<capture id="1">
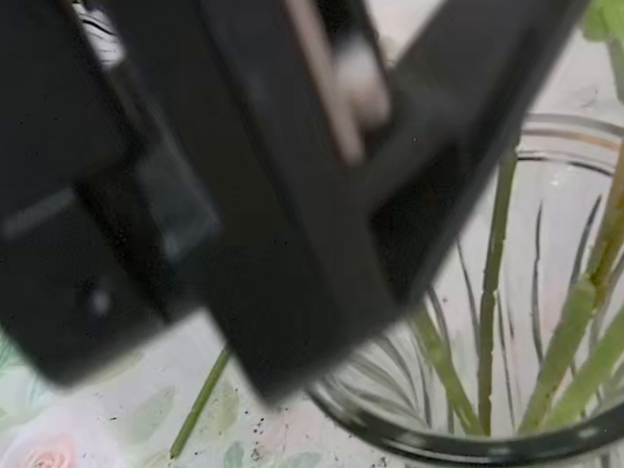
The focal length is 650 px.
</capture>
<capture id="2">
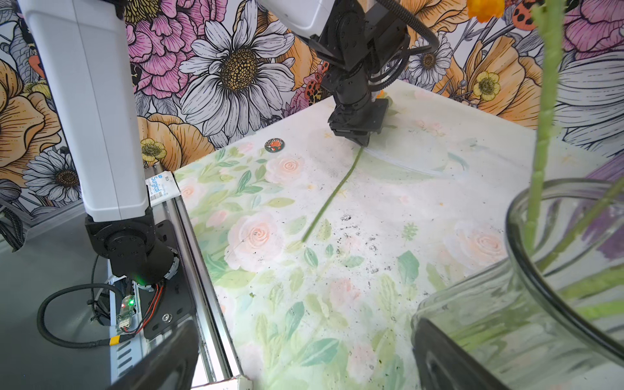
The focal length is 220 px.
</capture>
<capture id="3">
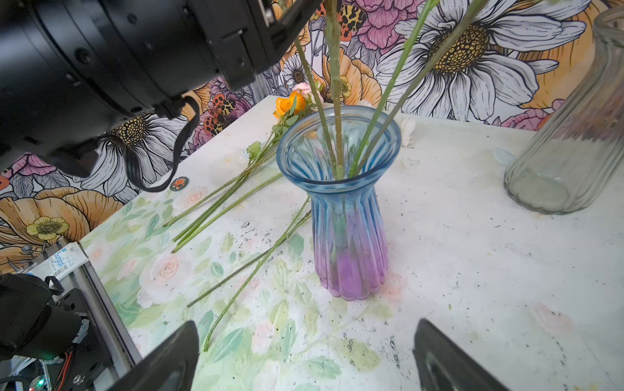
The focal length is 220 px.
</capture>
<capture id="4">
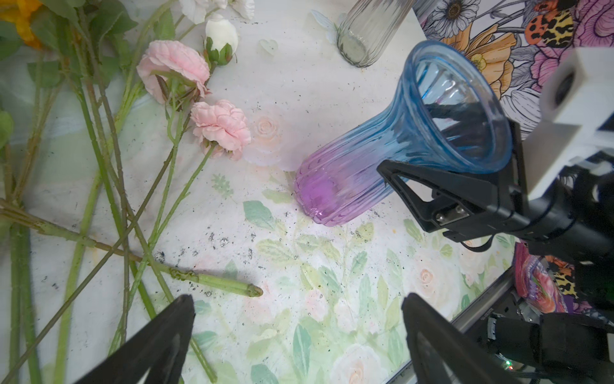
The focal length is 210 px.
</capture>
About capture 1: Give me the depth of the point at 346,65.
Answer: about 5.3 centimetres
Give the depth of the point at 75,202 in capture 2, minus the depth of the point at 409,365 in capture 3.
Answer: 26.2 centimetres
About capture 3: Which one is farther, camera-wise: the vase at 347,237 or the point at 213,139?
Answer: the point at 213,139
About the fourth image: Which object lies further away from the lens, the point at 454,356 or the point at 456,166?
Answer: the point at 456,166
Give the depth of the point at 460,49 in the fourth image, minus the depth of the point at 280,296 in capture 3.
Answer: 28.9 centimetres
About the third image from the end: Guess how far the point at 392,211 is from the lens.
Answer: about 39.0 centimetres
